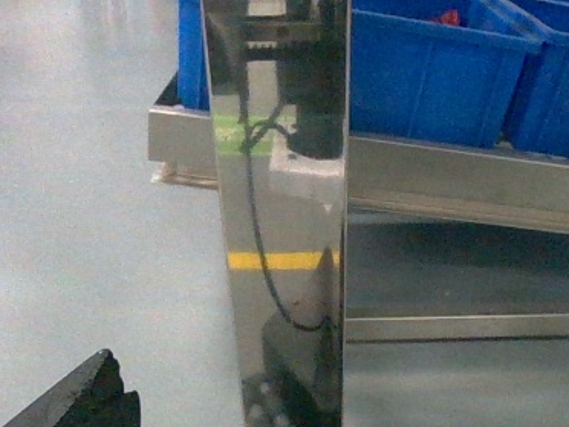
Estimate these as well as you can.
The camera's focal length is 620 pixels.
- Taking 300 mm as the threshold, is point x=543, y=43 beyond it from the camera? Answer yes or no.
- yes
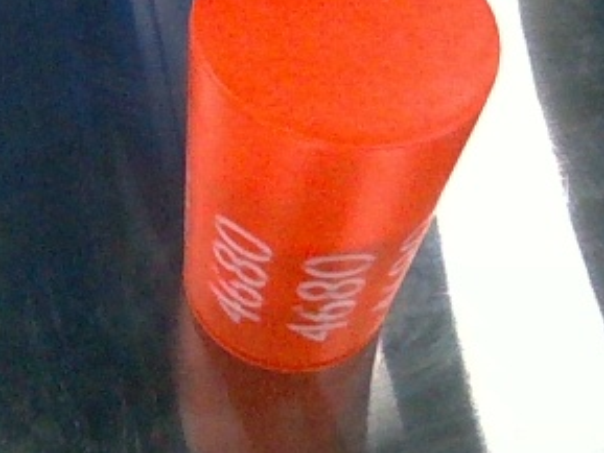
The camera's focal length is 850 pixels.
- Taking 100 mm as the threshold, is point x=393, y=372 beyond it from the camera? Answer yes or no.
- yes
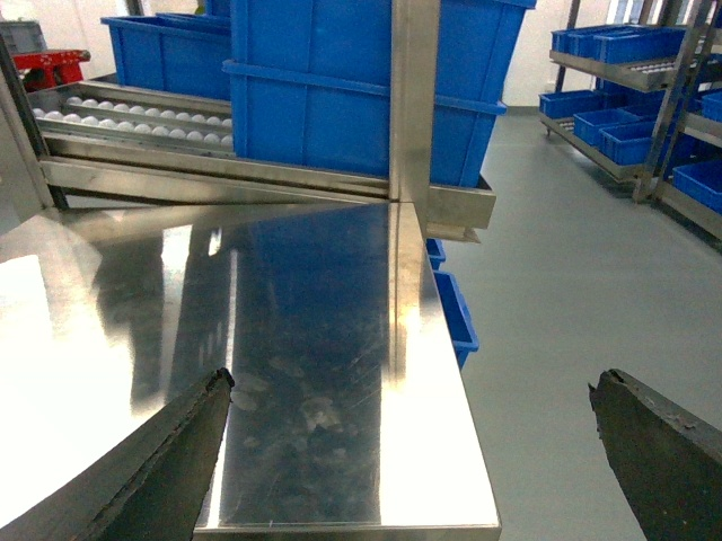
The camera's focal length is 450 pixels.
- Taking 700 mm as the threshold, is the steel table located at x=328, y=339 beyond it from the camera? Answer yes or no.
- no
